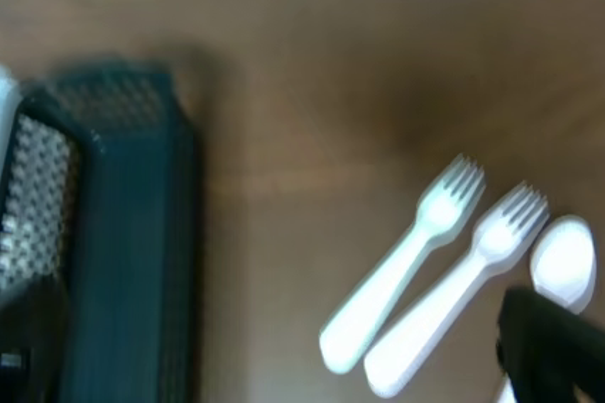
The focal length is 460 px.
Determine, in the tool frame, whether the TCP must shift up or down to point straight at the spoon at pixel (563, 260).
Move the gripper down.
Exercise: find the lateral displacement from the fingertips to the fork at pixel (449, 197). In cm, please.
It comes to 11.7cm right.
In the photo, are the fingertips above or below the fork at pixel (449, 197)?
In the photo, the fingertips are below the fork at pixel (449, 197).
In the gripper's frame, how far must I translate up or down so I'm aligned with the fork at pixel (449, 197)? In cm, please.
Move the gripper 9.5cm down.
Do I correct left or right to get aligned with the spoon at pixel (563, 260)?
Right, judging by the image.
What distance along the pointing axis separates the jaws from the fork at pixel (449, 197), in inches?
Still 8.1in.
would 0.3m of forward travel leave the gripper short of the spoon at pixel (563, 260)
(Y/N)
N
